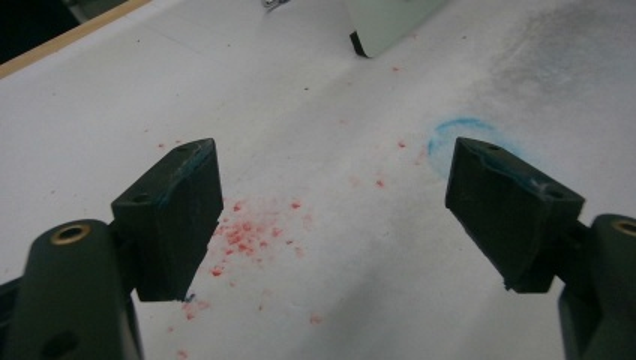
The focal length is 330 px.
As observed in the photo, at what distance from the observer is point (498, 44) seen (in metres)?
0.23

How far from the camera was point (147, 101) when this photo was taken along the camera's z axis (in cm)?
25.9

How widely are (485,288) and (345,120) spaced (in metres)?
0.12

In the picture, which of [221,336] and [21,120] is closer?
[221,336]

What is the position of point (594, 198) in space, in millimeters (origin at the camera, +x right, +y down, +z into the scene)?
(128, 9, 150)

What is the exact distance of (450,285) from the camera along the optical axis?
138 millimetres

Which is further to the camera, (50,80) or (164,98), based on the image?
(50,80)

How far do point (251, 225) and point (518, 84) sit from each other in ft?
0.60

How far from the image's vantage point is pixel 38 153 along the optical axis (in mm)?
240

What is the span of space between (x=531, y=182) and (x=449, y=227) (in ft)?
0.25

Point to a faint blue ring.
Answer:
(453, 135)

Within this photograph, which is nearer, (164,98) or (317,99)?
(317,99)

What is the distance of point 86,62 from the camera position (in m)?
0.32

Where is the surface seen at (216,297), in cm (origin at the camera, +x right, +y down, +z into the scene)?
(-4.7, 5.5, 15.1)

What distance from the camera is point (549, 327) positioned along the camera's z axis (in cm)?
12.3

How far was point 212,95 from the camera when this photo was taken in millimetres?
249

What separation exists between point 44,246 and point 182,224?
2.7 cm

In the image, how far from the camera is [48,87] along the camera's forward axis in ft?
0.98
